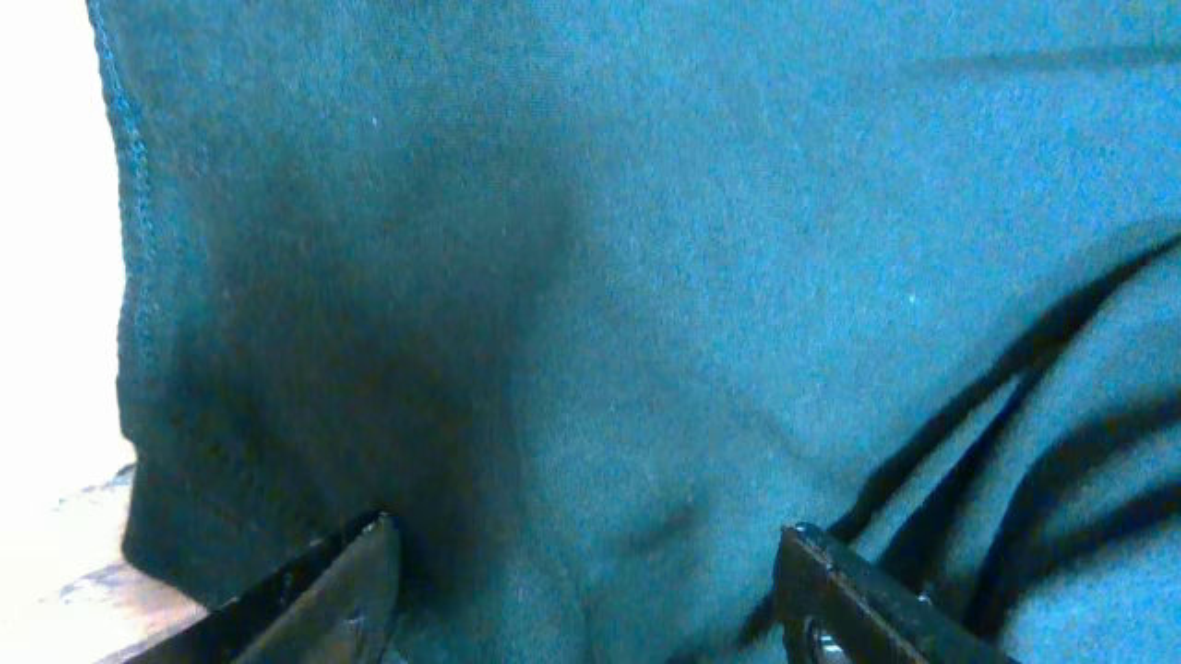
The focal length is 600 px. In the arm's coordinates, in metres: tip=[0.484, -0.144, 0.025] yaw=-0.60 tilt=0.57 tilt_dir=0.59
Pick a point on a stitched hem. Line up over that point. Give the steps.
Stitched hem: pixel (131, 238)
Going straight down, the gripper lands at: (565, 519)
Offset right in the image ~ -0.074 m
Offset up in the image ~ 0.048 m
Image right, in the arm's axes = (cos(yaw), sin(yaw)) = (cos(-0.60), sin(-0.60)) = (0.825, -0.565)
Image up, in the arm's axes = (-sin(yaw), cos(yaw)) = (0.565, 0.825)
Move = offset right * image right + offset up * image up = -0.074 * (0.825, -0.565) + 0.048 * (0.565, 0.825) = (-0.034, 0.081) m
Target = tip + move = (0.484, -0.144) + (-0.034, 0.081) = (0.450, -0.063) m
Length of the move = sqrt((-0.034)**2 + 0.081**2) = 0.088 m
Already lined up (within 0.02 m)? 0.088 >= 0.02, so no
